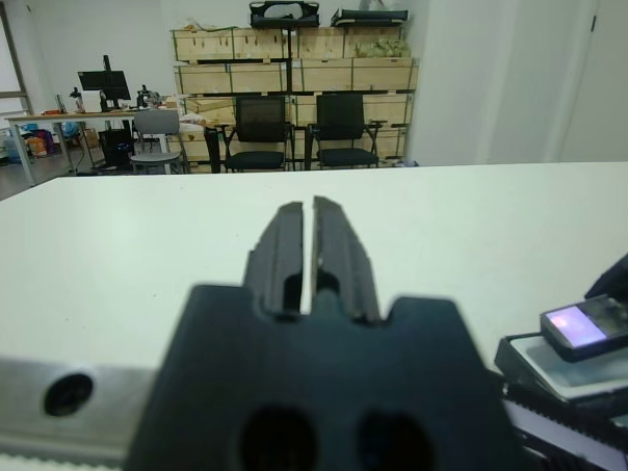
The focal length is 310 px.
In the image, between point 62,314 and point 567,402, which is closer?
point 567,402

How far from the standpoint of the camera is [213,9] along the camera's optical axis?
290.3 centimetres

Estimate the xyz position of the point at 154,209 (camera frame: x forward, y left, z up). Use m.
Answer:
(0.478, 0.252, 0.041)

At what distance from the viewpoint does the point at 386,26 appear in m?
2.823

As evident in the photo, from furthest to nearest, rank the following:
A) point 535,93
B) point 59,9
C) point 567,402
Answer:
point 59,9 → point 535,93 → point 567,402

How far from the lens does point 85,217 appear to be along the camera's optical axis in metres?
0.453

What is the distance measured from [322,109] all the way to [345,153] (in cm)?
43.6

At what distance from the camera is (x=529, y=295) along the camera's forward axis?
10.83 inches

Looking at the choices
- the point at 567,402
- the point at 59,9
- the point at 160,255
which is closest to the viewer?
the point at 567,402

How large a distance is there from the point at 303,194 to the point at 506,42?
2.831 m

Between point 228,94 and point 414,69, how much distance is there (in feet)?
5.751

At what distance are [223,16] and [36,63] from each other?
2491mm

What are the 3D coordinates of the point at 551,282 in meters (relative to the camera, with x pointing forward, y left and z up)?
(0.294, -0.224, -0.044)

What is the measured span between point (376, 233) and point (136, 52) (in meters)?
4.243

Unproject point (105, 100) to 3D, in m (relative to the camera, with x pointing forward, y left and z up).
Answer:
(3.078, 2.146, 1.393)

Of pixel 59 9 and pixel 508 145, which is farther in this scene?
pixel 59 9

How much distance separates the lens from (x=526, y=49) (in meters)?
2.380

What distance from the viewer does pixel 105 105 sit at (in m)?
3.048

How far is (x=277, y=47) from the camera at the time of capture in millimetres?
2788

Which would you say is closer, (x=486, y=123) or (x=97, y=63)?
(x=486, y=123)

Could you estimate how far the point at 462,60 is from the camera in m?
2.553

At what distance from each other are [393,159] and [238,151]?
5.024 feet

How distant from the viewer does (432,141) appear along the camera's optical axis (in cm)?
287.5
